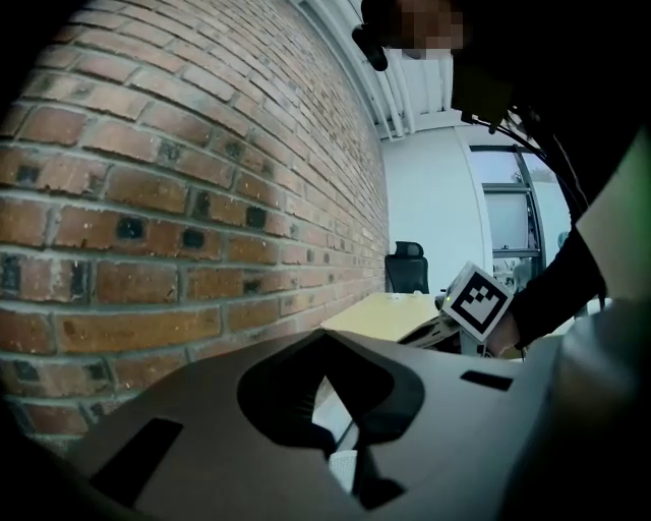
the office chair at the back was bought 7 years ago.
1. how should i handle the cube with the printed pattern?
hold it by its edges and avoid covering or smudging the printed pattern so it stays readable.
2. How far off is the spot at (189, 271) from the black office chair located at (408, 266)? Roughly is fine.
163 centimeters or so.
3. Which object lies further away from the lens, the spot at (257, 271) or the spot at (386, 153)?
The spot at (386, 153) is the farther one.
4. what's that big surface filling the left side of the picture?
it's a brick wall with reddish-brown bricks and pale mortar.
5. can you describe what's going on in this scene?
a person in dark clothing is leaning in on the right, with one hand near a white cube that has a black and white marker pattern on it. a brick wall runs along one side, and there's a pale yellow tabletop, a black chair and a window further back. part of a dark gripper-like device fills the bottom of the view.
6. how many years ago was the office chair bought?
7 years ago
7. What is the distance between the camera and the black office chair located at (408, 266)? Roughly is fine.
About 142 centimeters from the camera.
